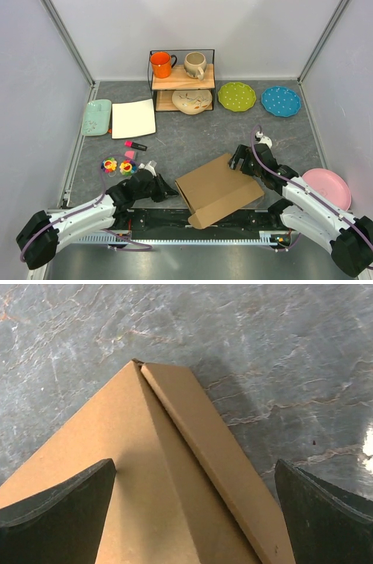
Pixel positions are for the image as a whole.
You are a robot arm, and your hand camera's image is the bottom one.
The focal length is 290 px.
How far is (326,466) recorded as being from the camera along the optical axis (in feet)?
0.592

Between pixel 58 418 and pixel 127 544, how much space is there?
18.3 centimetres

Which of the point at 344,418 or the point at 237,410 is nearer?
the point at 344,418

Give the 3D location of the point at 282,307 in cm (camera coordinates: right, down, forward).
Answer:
(6.1, -7.4, 17.8)

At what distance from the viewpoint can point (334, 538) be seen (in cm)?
8.4

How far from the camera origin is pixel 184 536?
0.123 metres

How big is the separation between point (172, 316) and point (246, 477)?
5.08 inches

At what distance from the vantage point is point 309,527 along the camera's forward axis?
0.103 metres

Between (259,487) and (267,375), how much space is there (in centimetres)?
7.4

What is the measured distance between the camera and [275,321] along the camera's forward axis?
181mm

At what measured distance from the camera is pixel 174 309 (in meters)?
0.212

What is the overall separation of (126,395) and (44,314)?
0.172 m

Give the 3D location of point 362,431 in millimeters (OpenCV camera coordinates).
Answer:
(107, 4, 168)

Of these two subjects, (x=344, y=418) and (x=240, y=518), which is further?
(x=344, y=418)

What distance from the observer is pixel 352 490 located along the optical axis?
175mm

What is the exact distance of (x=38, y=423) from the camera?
0.297 m

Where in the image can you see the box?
(148, 505)

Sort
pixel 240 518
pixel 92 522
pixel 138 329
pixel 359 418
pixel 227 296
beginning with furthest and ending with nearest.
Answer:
pixel 138 329 > pixel 227 296 > pixel 359 418 > pixel 240 518 > pixel 92 522
